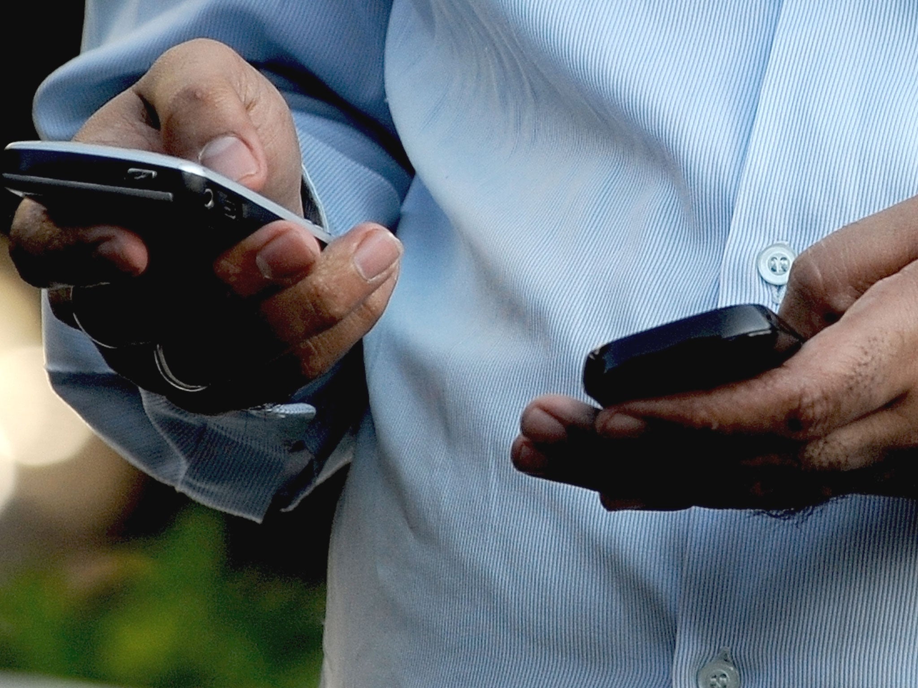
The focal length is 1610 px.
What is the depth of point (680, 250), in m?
0.526
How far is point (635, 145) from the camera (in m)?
0.547
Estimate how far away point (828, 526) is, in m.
0.486
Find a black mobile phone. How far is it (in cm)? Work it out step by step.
Position in the image: (690, 355)
Opposite edges: (583, 380), (794, 331)
Apparent size = sqrt((794 - 583)^2 + (380 - 331)^2) = 217 px
True size ≈ 5.6 cm
Depth = focal length * true size / apparent size = 1610 * 5.6 / 217 = 41.5 cm
